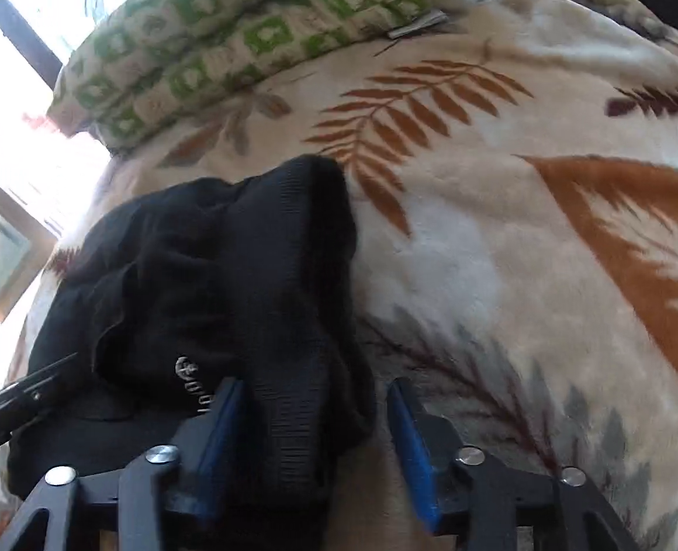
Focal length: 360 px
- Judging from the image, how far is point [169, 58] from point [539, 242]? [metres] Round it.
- Roughly 0.37 metres.
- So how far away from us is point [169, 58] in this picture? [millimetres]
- Depth: 294 millimetres.
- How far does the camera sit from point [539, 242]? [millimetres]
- Roughly 130 millimetres from the viewpoint.
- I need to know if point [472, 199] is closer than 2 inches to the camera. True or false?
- False
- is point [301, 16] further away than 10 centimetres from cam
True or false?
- True
